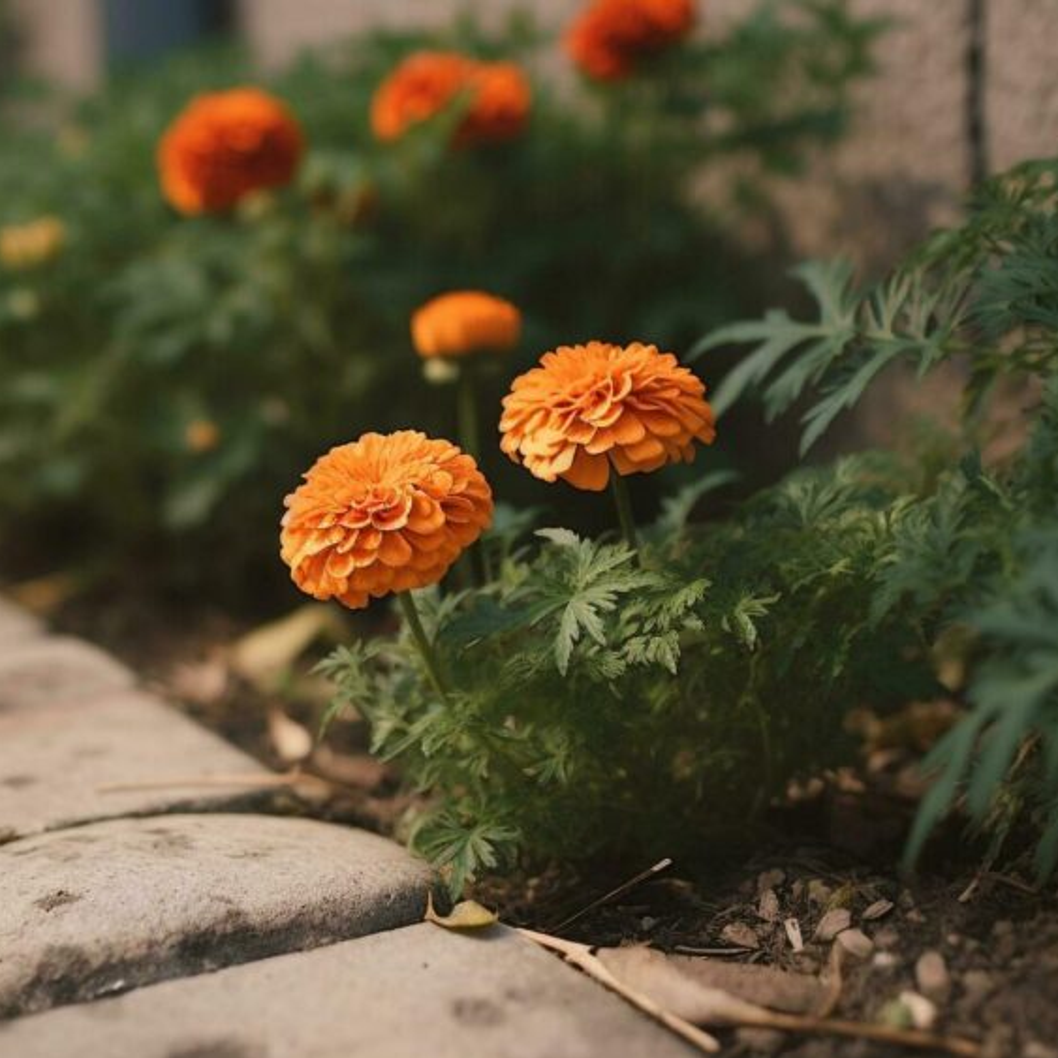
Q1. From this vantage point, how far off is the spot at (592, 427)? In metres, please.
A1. It's about 0.599 m away.

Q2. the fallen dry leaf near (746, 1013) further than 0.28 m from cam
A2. yes

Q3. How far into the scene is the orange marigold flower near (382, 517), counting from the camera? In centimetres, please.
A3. Depth: 59.0 cm.

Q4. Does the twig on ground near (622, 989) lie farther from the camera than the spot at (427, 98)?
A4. no

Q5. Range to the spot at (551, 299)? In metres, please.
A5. 0.980 m, roughly.

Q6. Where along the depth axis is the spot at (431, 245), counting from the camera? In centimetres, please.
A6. 96.1 cm from the camera.

